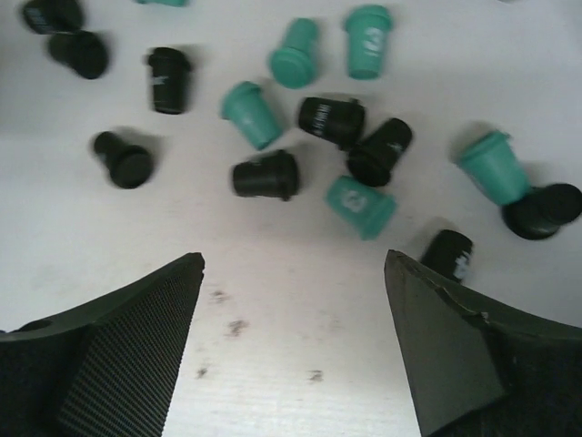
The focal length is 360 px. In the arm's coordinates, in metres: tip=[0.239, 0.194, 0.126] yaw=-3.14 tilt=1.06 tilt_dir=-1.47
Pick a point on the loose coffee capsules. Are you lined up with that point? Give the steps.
Loose coffee capsules: pixel (332, 118)
Going straight down, the gripper lands at: (312, 273)
Gap right in the image ≈ 0.018 m
Gap up in the image ≈ 0.101 m
Image right, in the arm's axes = (cos(yaw), sin(yaw)) = (cos(-3.14), sin(-3.14)) = (-1.000, -0.002)
Image up, in the arm's axes = (-sin(yaw), cos(yaw)) = (0.002, -1.000)
Move = gap right × image right + gap up × image up = 0.018 × (-1.000, -0.002) + 0.101 × (0.002, -1.000) = (-0.018, -0.101) m
Goal = tip + move = (0.239, 0.194) + (-0.018, -0.101) = (0.221, 0.093) m
Length of the move = √((-0.018)² + (-0.101)²) = 0.103 m
Lined up (within 0.02 m)? 0.103 ≥ 0.02, so no
